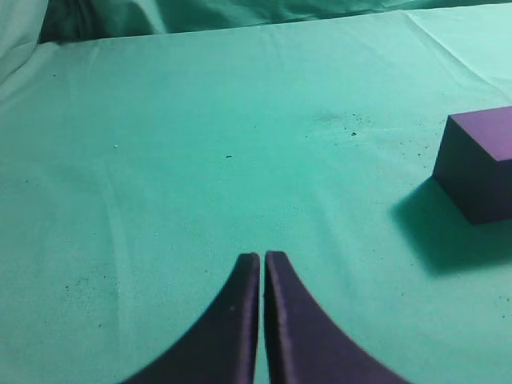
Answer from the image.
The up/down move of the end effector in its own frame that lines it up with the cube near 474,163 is 2.1 centimeters down.
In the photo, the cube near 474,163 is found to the right of the gripper.
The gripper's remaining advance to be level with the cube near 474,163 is 17.5 centimeters.
